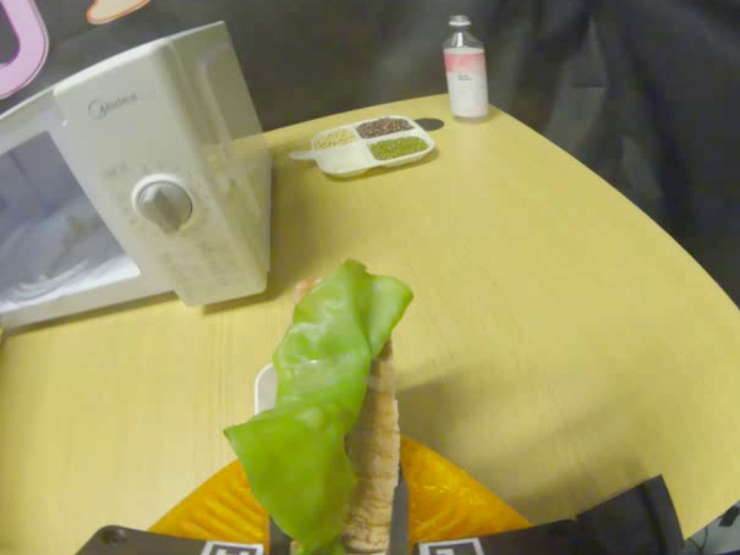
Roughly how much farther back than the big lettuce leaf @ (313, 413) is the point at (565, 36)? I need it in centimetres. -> about 48cm
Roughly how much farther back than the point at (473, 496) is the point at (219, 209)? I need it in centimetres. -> about 17cm
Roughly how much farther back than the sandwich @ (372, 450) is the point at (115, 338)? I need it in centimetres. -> about 22cm
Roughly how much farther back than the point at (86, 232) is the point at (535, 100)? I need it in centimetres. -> about 30cm
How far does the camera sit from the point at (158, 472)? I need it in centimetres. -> about 23cm
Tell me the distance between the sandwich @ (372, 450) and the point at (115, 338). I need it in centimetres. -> about 34cm
